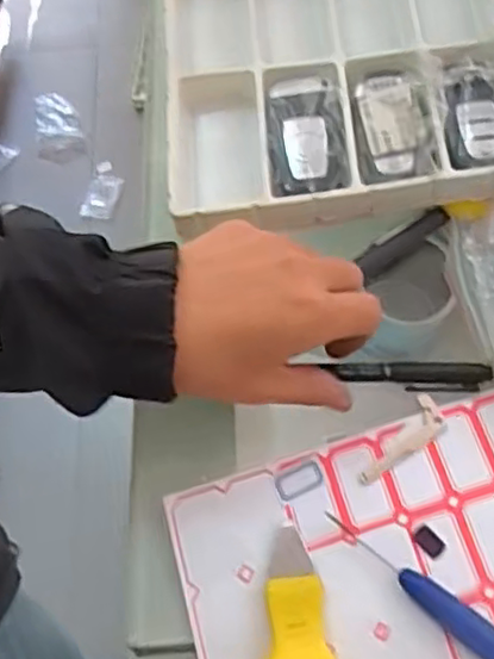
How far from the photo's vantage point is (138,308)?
0.953 ft

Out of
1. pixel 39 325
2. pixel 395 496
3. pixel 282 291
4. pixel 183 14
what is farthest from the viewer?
pixel 183 14

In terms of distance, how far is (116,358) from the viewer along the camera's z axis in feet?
0.953

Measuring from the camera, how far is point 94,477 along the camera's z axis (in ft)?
4.362

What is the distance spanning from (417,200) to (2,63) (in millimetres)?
1477

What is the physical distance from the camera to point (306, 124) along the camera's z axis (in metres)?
0.386

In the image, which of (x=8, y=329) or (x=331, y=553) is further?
(x=331, y=553)

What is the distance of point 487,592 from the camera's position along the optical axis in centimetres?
33.4

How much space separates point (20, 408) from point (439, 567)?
1061 millimetres

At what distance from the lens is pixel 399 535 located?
342mm

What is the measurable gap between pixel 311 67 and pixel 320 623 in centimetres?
27.3

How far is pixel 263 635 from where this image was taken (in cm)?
33.8

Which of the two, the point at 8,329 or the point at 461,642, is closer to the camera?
the point at 8,329

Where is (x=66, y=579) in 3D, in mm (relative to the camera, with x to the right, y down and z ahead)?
(-295, 402, 1314)

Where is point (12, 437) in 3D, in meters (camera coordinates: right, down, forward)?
(-0.391, 0.174, 1.305)

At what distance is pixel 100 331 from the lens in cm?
28.7

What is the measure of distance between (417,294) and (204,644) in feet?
1.342

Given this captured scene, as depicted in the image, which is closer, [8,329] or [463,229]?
[8,329]

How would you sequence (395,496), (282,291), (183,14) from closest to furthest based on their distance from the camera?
(282,291)
(395,496)
(183,14)

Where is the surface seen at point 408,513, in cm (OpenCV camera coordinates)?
(7.3, 8.1, 34.5)

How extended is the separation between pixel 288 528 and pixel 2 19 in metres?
1.577

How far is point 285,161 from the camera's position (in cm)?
38.3

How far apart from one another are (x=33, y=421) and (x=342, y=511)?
3.400 feet
